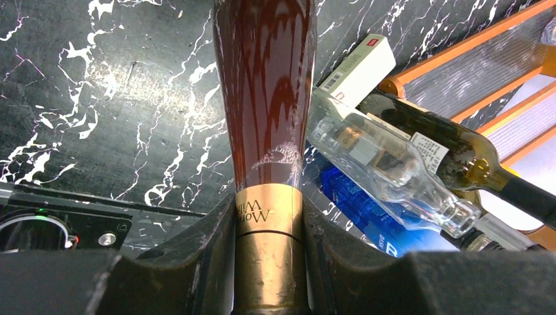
extra camera distance point (179,146) compared to point (321,298) = 26.3 cm
viewer distance to point (290,155) = 12.9 cm
distance from camera to point (408,168) = 26.0 cm
depth at point (244,299) = 10.6 cm
measured depth of point (286,211) = 11.7 cm
point-to-point distance point (179,146)–point (321,298) = 30.2 cm
depth of point (502,100) = 72.0 cm
dist point (502,100) to point (408,168) = 67.4 cm
